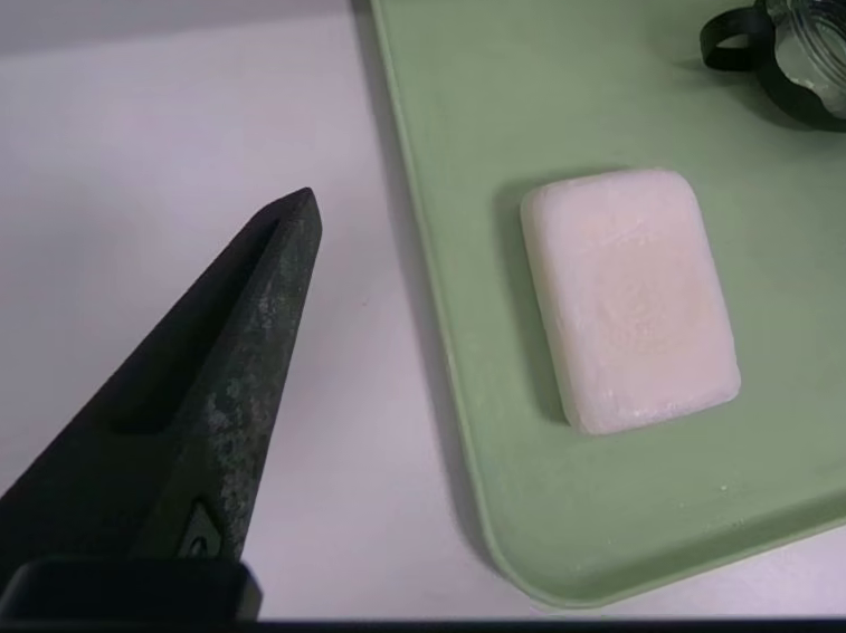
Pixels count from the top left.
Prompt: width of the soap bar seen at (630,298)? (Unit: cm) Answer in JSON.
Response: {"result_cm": 6.2}

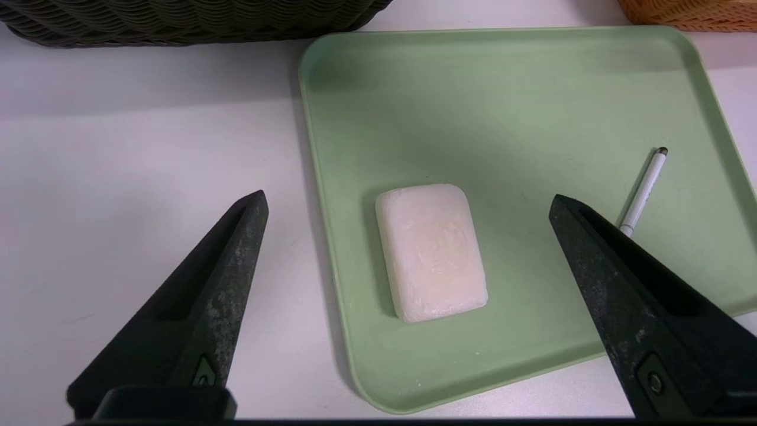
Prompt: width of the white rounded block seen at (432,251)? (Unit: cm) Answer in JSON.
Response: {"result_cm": 6.2}

